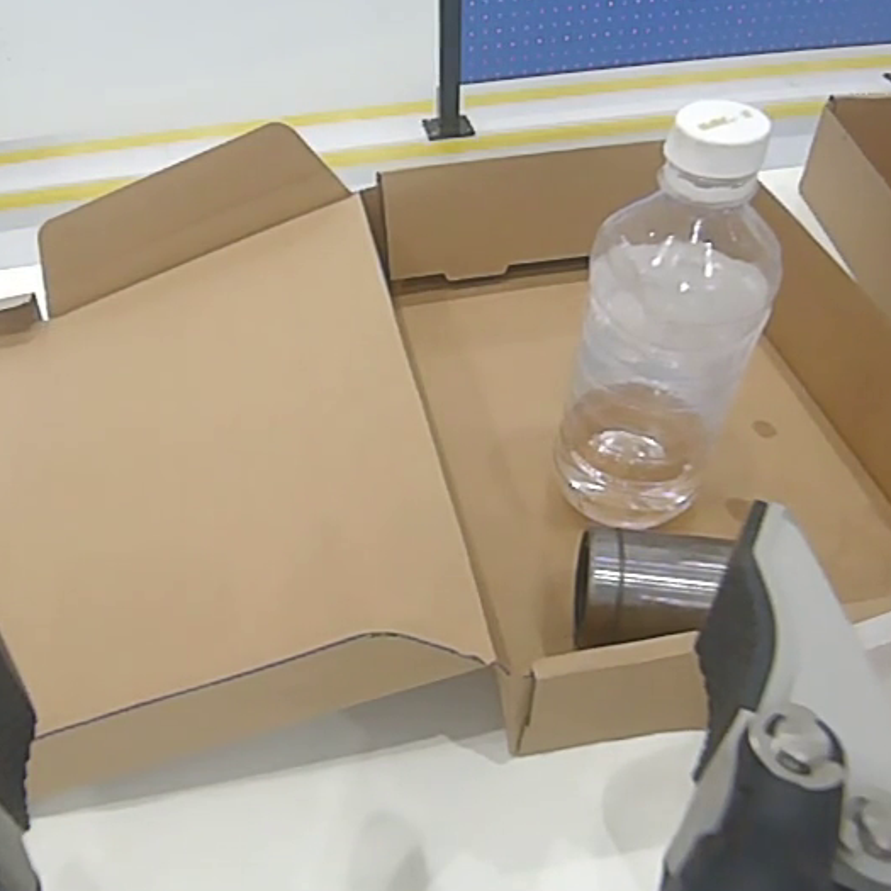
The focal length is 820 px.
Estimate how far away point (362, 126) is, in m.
2.292
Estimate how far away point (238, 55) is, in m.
2.169
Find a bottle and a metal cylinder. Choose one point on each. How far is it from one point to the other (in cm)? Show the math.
Bottle: at (684, 268), depth ≈ 27.7 cm
Metal cylinder: at (640, 586), depth ≈ 29.6 cm
Gap in the image plane ≈ 11.2 cm
Depth gap = 29.6 − 27.7 = 1.9 cm
Distance = √(gap in the image plane² + depth gap²) = √(11.2² + 1.9²) = 11.4 cm
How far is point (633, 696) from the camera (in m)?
0.278
